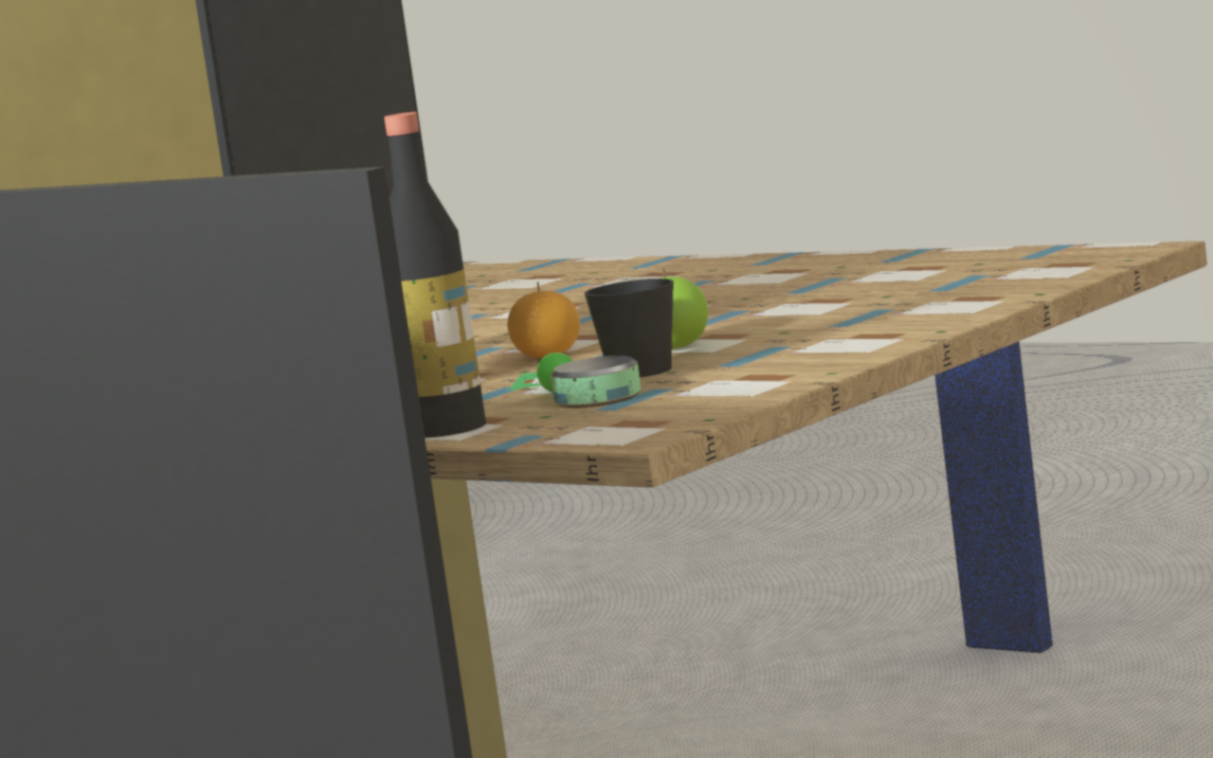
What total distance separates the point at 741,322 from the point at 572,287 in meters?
0.50

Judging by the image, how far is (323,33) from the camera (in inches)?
114.05

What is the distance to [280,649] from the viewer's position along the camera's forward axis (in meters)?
2.27

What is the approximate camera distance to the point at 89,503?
2389 mm

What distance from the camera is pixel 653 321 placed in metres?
2.74

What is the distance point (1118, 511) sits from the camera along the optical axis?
564.6 centimetres

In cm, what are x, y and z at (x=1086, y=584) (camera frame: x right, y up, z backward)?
(89.5, -38.2, -513.0)

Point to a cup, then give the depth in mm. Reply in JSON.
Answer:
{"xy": [635, 321], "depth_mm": 2731}

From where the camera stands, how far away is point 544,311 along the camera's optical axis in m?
2.91

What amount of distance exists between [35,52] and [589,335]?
32.79 inches

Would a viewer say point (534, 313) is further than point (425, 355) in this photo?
Yes

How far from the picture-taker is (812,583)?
212.88 inches

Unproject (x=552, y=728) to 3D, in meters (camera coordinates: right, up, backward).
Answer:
(-0.091, -0.595, -4.687)

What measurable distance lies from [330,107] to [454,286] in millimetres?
412

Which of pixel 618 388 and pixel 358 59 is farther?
pixel 358 59

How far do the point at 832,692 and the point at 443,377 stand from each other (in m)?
2.23

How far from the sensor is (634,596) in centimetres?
549.3

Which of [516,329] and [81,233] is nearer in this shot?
[81,233]
